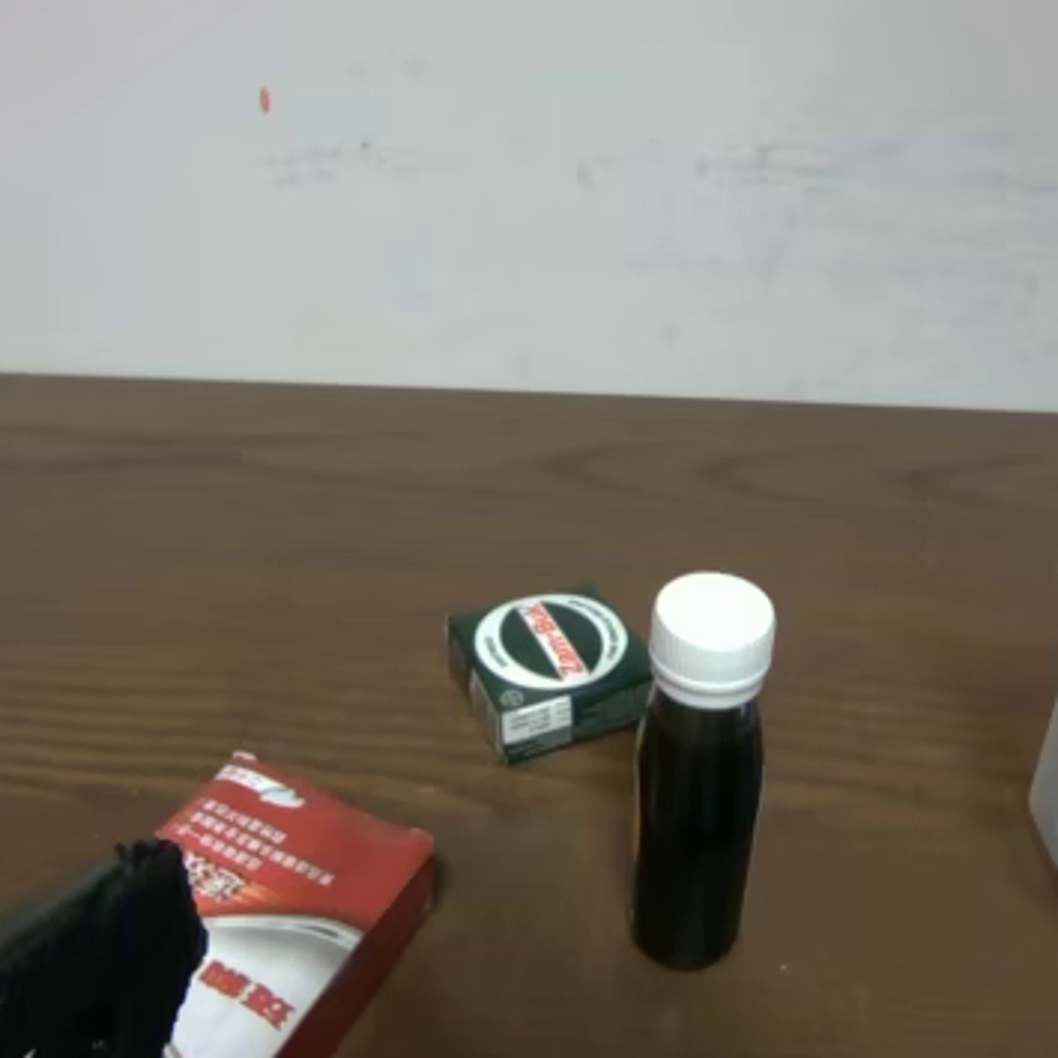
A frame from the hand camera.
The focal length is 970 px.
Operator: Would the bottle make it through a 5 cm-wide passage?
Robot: Yes.
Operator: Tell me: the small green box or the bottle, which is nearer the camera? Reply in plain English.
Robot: It's the bottle.
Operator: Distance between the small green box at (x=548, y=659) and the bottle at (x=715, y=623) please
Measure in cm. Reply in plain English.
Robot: Best guess: 13.2 cm.
